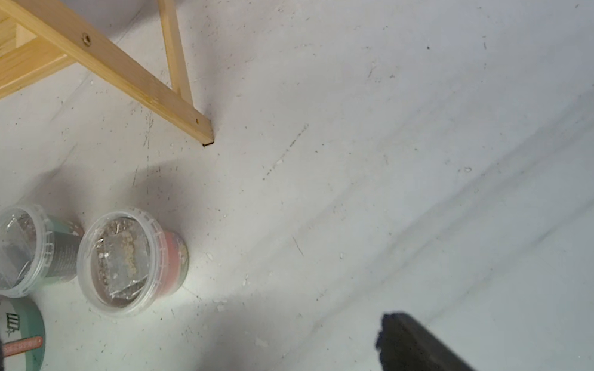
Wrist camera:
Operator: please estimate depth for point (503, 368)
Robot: Around 29.1 cm.
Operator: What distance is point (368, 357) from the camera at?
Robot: Around 30.3 cm.
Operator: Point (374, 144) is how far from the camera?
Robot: Around 32.2 cm.
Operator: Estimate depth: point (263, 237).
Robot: Around 32.6 cm.
